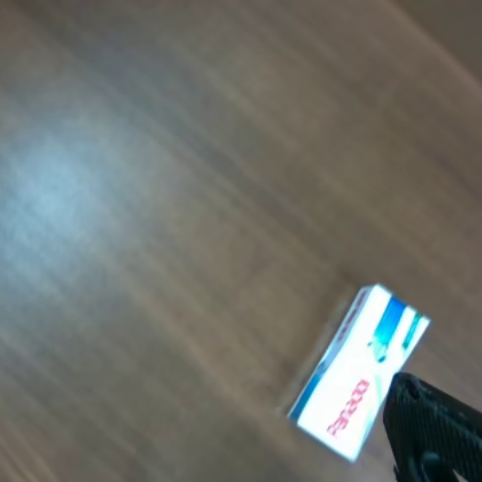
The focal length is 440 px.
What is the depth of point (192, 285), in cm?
34.1
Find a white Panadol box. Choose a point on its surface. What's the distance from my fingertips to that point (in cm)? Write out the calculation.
Where the fingertips would meet: at (173, 395), depth ~ 9.5 cm
White Panadol box: at (340, 400), depth ~ 30.9 cm
Forward = object depth - fingertip depth = 30.9 - 9.5 = 21.4 cm
Right of the fingertips ~ 11.7 cm
Down from the fingertips ~ 8.0 cm
Total distance = sqrt(forward**2 + right**2 + down**2) = sqrt(21.4**2 + 11.7**2 + 8.0**2) = 25.7 cm
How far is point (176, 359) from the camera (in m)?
0.327
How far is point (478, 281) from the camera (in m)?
0.373
